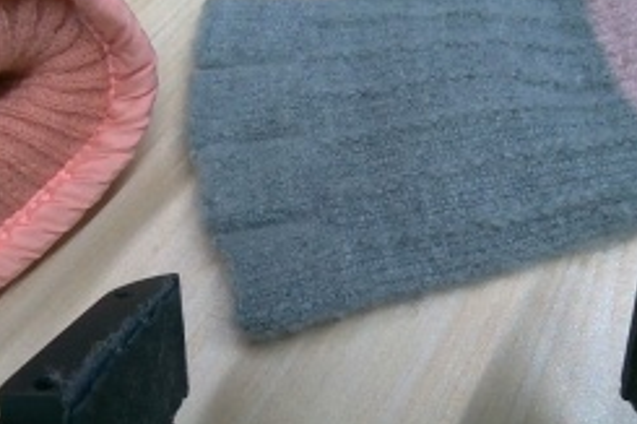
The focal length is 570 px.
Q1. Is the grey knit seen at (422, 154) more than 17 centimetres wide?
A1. no

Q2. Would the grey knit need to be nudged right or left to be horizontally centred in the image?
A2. left

